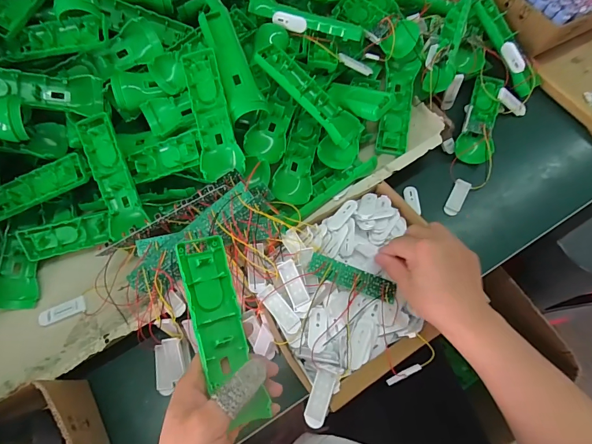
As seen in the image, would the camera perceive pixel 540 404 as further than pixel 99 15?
No

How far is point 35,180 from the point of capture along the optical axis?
0.425 meters

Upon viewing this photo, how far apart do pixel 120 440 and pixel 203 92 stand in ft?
1.341

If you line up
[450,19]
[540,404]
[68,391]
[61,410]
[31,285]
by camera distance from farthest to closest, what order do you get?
[450,19] → [31,285] → [68,391] → [61,410] → [540,404]

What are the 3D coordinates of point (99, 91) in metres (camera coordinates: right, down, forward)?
(-0.251, -0.166, 0.442)

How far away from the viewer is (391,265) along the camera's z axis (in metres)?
0.370

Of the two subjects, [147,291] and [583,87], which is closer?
[147,291]

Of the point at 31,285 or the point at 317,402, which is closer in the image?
the point at 317,402

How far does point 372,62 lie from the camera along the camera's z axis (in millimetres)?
509

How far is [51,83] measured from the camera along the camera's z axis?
414mm

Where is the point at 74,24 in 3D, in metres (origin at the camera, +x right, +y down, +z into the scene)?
(-0.257, -0.230, 0.404)

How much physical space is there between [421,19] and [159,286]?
1.688ft

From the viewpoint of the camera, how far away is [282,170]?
0.444m

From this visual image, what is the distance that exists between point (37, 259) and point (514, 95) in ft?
2.298

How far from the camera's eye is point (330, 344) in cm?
38.5

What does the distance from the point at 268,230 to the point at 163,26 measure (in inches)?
11.90

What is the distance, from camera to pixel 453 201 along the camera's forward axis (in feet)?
1.648

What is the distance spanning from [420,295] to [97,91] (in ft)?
1.472

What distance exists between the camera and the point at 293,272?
39.1 centimetres

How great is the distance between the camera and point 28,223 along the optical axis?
452 millimetres

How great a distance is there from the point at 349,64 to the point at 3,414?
0.561 metres

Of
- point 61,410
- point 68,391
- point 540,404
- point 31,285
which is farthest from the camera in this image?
point 31,285

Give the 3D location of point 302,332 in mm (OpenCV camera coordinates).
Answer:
(6, 120, 384)
